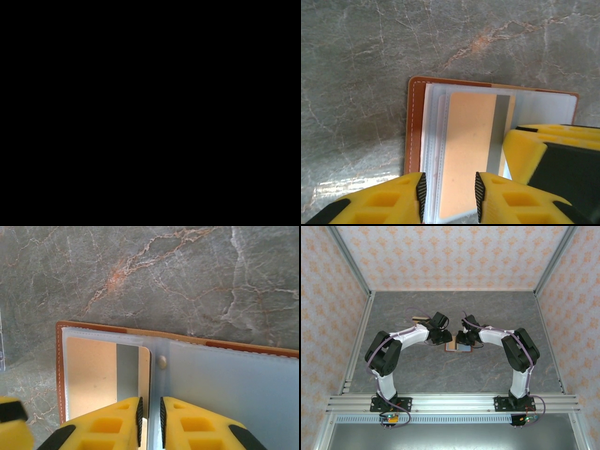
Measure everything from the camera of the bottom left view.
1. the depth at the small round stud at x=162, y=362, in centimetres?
Approx. 8.9 centimetres.
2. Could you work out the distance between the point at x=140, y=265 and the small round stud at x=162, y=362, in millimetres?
Approx. 51 millimetres.
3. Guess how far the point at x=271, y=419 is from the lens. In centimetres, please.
Approx. 7.1 centimetres.
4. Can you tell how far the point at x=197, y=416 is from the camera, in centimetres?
Approx. 7.0 centimetres.
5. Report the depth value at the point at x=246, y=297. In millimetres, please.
Approx. 74 millimetres.
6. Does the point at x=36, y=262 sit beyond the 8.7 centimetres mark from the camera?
Yes.
